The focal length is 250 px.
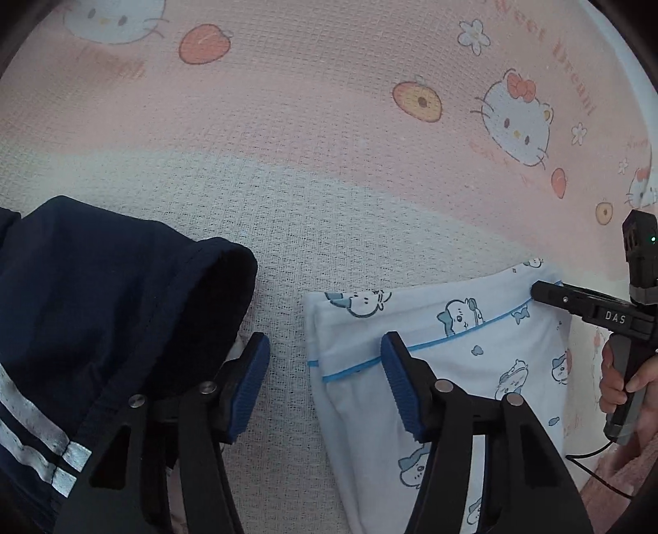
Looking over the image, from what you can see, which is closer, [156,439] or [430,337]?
[156,439]

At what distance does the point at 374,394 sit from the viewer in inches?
4.71

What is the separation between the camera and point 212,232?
5.29 inches

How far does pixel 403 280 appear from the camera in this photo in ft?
0.491

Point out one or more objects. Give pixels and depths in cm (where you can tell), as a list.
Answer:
- navy garment [103, 296]
- white garment [444, 353]: 13.1 cm

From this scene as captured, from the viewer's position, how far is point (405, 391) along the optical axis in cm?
7.6

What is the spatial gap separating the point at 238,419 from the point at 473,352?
0.456 ft

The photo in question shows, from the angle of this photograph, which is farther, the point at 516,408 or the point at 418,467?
the point at 418,467

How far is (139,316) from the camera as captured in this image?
103mm

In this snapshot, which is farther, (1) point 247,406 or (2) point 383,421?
(2) point 383,421

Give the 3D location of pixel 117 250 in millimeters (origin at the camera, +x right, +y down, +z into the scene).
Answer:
(-115, -13, 105)

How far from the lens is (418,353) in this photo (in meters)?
0.128

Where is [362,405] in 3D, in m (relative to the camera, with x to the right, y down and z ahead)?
(0.020, 0.068, 0.119)

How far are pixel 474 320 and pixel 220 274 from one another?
153mm

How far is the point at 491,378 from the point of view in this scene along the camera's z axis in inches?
5.14

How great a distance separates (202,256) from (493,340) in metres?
0.181

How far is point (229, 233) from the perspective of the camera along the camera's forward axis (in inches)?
5.37
